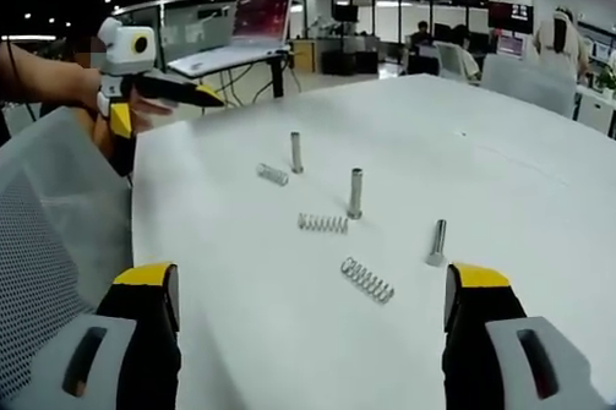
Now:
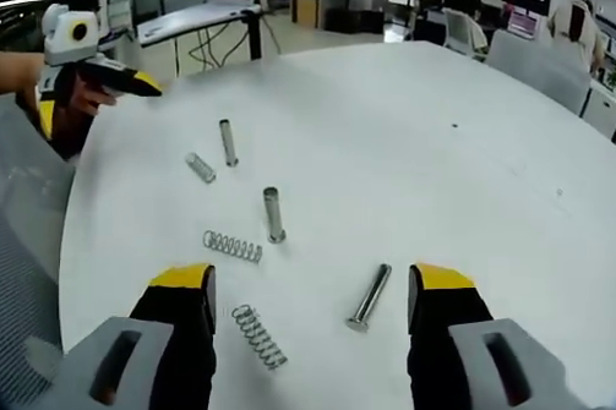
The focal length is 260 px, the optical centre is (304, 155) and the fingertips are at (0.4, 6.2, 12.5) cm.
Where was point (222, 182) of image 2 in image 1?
[293, 185]
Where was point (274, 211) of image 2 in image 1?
[358, 188]
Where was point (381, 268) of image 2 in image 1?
[438, 224]
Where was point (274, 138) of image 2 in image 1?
[325, 153]
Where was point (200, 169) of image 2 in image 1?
[273, 175]
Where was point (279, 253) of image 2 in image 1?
[359, 227]
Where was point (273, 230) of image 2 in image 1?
[354, 208]
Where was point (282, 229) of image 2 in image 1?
[359, 208]
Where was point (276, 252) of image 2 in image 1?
[356, 226]
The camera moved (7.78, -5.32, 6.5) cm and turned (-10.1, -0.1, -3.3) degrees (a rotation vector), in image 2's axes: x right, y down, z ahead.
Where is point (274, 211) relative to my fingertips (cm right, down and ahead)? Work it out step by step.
Match in image 1: (358, 188)
Lens distortion: small
With the camera's turn undone = (358, 188) rotated by (10.1, 0.1, 3.3) degrees = (357, 145)
Parallax in x = 357 - 274 = 83 px
Pixels from centre = 357 - 304 = 53 px
Depth = (focal length × move right - pixels from centre × move ahead) / parallax = (260 × 7.78 - 53 × 6.5) / 83 = (2022.8 - 344.5) / 83 = 1678.3 / 83 = 20.2 cm
Right of the camera ≈ -2.3 cm
Down from the camera ≈ 4.5 cm
Offset = (right, down, depth) - fingertips = (-2.3, 4.5, 20.2) - (0.4, 6.2, 12.5) = (-2.7, -1.7, 7.7) cm
Between the fingers? no
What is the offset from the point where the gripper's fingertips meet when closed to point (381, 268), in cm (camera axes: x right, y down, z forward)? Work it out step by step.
Match in image 1: (438, 224)
Lens distortion: large, but it has little effect on this depth
With the camera's turn undone = (438, 224) rotated by (10.1, 0.1, 3.3) degrees = (431, 184)
Parallax in y = 184 - 268 = -84 px
Pixels from centre = 184 - 155 = 29 px
Depth = (focal length × move down - pixels from centre × move ahead) / parallax = (260 × (-5.32) - 29 × 6.5) / (-84) = (-1383.2 - 188.5) / (-84) = -1571.7 / (-84) = 18.7 cm
Right of the camera ≈ 6.2 cm
Down from the camera ≈ 9.1 cm
Offset = (right, down, depth) - fingertips = (6.2, 9.1, 18.7) - (0.4, 6.2, 12.5) = (5.8, 2.9, 6.2) cm
Between the fingers? no
